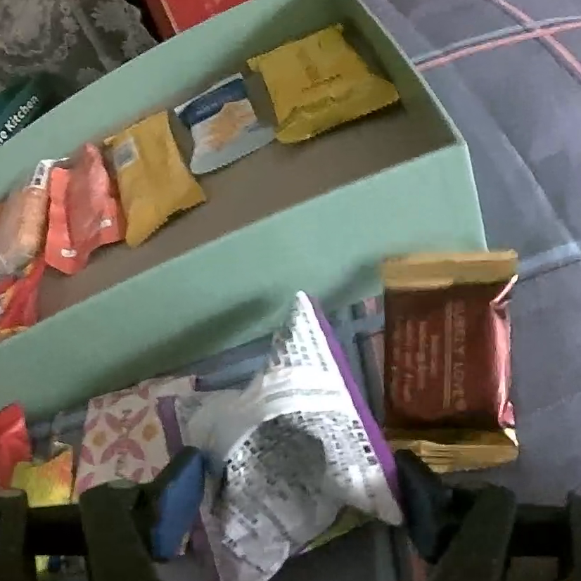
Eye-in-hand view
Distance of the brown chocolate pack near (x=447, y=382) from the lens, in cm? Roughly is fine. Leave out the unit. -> 17
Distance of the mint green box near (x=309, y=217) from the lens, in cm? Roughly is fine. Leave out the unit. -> 17
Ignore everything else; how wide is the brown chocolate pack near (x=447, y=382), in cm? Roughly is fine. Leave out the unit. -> 4
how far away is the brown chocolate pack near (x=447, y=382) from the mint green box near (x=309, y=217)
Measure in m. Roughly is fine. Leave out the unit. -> 0.07
